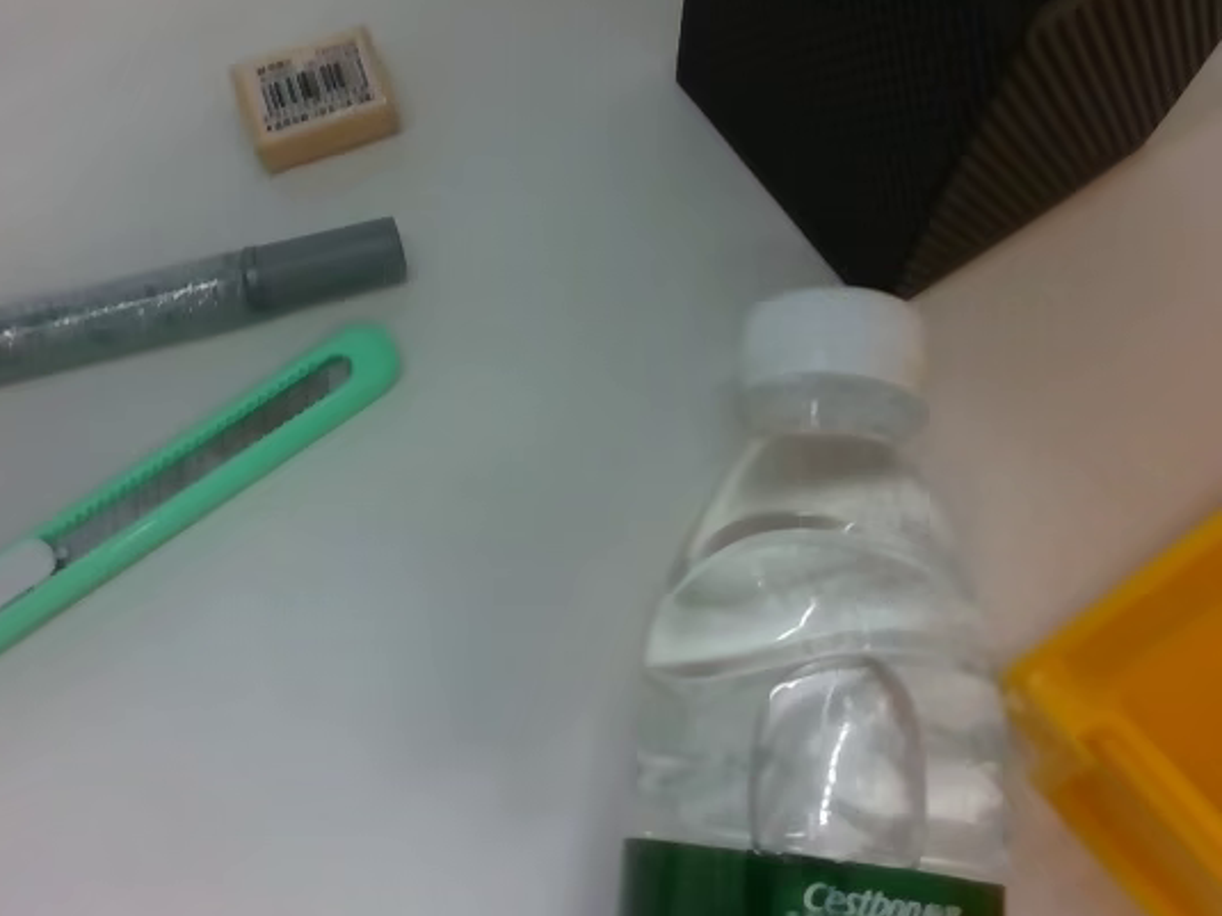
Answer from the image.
A gripper closing on the eraser at (316,101) needs an opening of about 3 centimetres.
Of the bottle at (777,846) and the eraser at (316,101), the one with the larger depth is the eraser.
The pen holder at (926,46) and the bottle at (777,846) are 12 centimetres apart.
